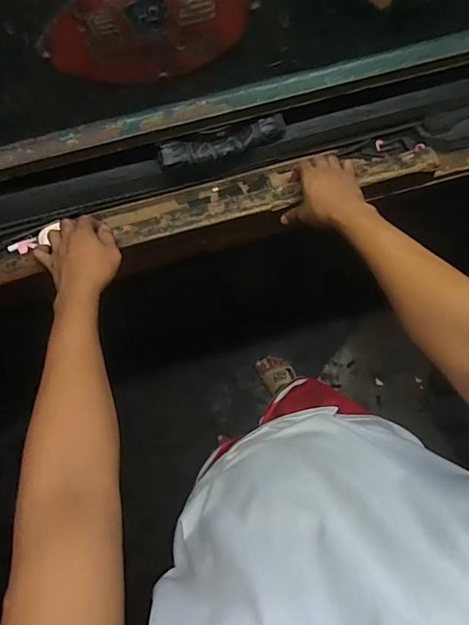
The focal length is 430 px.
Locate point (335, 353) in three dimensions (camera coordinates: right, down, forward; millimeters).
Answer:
(365, 149, 1539)

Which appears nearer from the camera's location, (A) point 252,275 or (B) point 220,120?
(B) point 220,120

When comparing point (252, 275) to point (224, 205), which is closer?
point (224, 205)

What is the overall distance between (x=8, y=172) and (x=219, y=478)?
47.6cm

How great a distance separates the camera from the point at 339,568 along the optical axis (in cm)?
23.9

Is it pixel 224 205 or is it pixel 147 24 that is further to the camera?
pixel 224 205

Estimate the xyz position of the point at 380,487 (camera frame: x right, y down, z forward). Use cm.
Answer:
(10.8, 12.9, 31.1)

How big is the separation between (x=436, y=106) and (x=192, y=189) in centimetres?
38.6

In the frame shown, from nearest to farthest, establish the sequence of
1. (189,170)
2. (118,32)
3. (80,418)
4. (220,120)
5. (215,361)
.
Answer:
(80,418) < (118,32) < (220,120) < (189,170) < (215,361)

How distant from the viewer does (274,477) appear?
37.8 cm

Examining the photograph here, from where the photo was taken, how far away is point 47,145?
561 mm

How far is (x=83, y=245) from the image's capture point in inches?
21.22

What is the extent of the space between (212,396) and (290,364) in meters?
0.295

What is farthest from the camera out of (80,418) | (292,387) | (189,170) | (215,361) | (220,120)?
(215,361)

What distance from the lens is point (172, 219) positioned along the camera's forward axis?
61.2cm

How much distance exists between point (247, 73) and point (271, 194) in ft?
0.512

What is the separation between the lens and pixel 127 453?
56.82 inches

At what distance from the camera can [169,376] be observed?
4.941 feet

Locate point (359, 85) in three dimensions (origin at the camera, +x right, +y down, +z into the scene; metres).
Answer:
(0.174, -0.315, 0.599)

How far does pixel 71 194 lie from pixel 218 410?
102.3 centimetres

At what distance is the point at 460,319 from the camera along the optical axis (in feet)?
1.268

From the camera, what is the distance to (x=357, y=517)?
10.96 inches

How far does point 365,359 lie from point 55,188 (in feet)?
3.915
